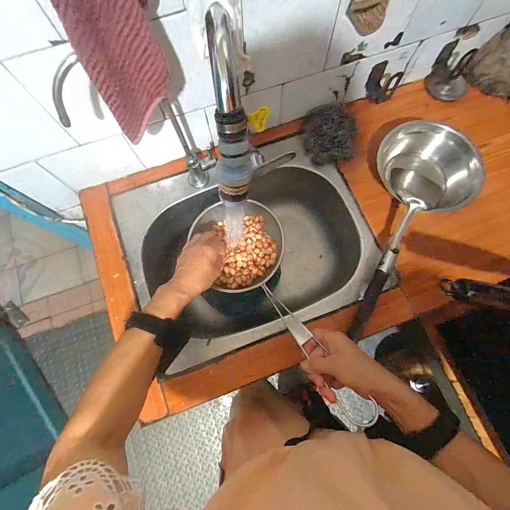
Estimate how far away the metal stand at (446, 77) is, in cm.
58.8
